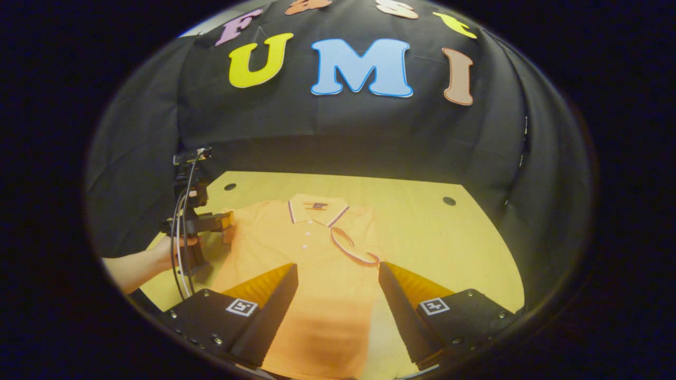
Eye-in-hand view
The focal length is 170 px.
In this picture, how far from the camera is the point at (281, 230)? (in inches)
Approx. 15.8 inches
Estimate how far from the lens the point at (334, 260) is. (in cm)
Approx. 33.5 centimetres
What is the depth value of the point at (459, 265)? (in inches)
Approx. 11.7 inches
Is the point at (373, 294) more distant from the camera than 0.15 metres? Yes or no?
Yes
